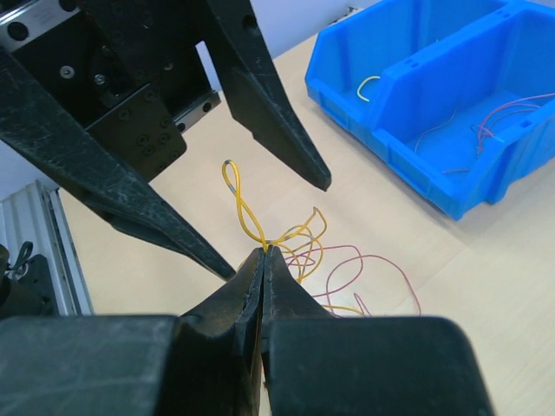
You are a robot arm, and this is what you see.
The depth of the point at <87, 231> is 0.504 m.
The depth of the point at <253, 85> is 0.153 m.
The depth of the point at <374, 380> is 0.030 m.
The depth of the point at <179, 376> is 0.034 m.
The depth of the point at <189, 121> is 0.191 m.
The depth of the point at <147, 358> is 0.031 m.
